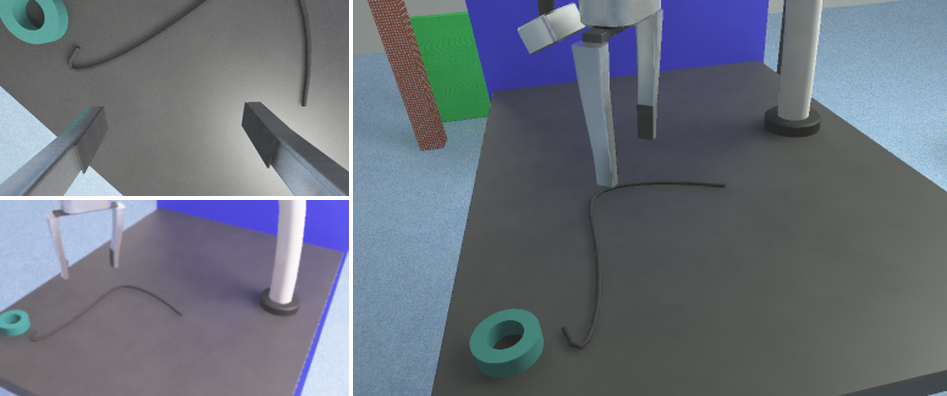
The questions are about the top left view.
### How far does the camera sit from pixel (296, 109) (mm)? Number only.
254

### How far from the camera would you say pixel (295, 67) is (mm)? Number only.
231

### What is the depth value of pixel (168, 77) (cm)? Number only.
23.6

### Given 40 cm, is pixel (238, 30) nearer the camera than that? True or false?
true

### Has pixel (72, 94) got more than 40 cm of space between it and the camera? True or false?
false

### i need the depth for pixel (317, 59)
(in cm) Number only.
22.7

